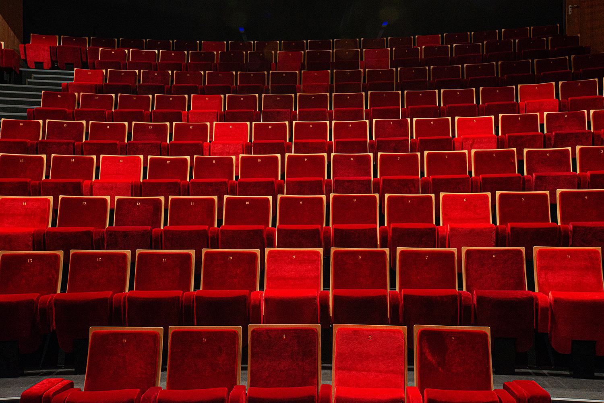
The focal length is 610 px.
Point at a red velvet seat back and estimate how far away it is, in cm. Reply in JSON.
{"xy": [128, 358], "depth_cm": 423.2}
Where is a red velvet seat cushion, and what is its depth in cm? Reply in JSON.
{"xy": [506, 315], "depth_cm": 454.3}
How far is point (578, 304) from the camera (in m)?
4.49
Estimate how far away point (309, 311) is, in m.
4.68
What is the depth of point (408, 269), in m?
4.94
